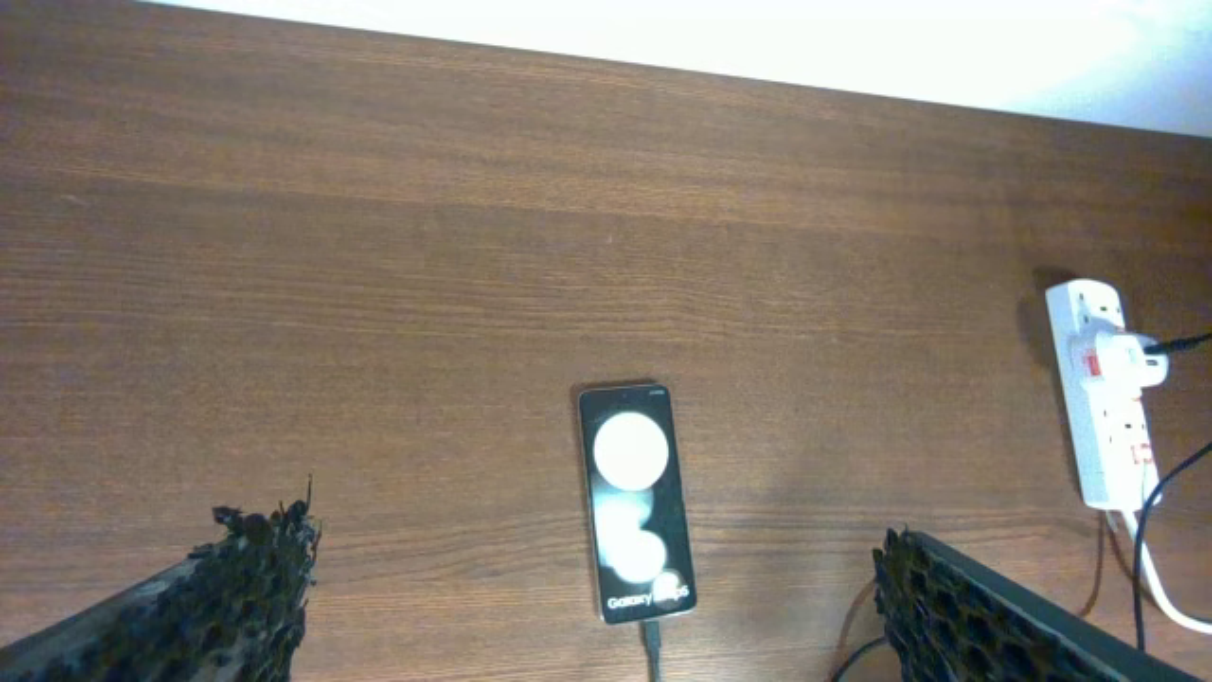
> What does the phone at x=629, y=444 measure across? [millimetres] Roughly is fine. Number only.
71
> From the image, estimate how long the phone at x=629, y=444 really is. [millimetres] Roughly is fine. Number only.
166
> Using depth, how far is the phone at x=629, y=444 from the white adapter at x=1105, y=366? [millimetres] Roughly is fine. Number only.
415
